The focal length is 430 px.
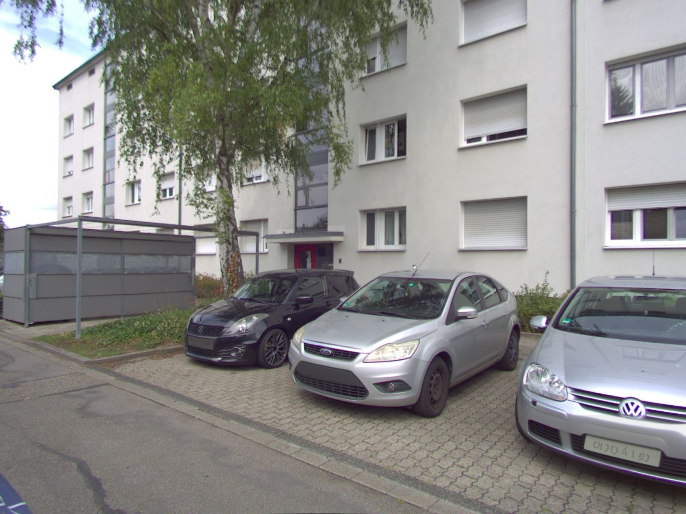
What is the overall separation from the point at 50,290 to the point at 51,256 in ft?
2.60

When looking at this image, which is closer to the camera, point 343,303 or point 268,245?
point 343,303

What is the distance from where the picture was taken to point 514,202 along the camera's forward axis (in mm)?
11350

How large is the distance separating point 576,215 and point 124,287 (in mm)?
11499

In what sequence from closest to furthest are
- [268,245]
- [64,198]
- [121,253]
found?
[121,253]
[268,245]
[64,198]

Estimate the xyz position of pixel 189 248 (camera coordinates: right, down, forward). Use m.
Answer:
(-4.72, -0.25, 12.93)

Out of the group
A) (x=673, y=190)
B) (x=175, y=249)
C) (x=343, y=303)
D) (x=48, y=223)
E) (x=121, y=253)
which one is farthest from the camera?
(x=175, y=249)

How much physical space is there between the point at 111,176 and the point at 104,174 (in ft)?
1.31

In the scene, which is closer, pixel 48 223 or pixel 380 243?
pixel 48 223

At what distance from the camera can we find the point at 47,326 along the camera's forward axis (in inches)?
387

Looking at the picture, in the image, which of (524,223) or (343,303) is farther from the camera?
(524,223)

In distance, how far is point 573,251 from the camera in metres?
10.3

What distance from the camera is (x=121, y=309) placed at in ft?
36.8

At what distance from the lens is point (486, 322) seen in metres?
5.46

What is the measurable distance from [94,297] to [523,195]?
36.8 ft

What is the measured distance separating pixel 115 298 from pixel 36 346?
3726 millimetres

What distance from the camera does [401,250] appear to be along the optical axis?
1297 centimetres

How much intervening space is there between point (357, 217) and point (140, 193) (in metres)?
14.4

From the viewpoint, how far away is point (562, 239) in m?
10.4

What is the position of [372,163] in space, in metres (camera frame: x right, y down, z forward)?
(0.92, -2.88, 13.67)

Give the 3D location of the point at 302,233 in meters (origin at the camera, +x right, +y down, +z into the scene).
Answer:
(-1.42, -0.78, 14.63)

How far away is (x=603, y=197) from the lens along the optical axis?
9978 mm

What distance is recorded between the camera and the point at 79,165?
91.4ft
